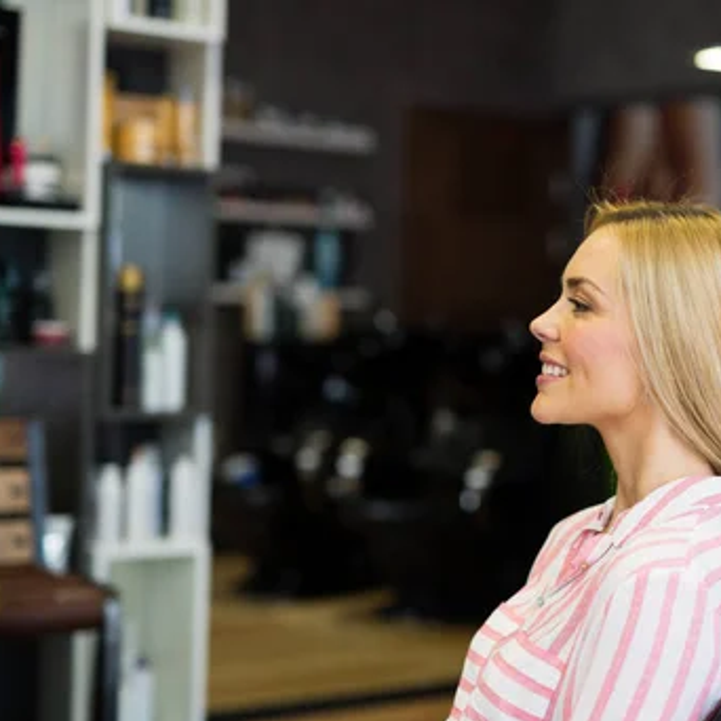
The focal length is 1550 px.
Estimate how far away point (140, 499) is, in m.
3.404
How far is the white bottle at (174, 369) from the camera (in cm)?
344.1
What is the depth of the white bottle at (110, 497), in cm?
334.8
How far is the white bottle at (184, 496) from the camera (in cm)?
348.4
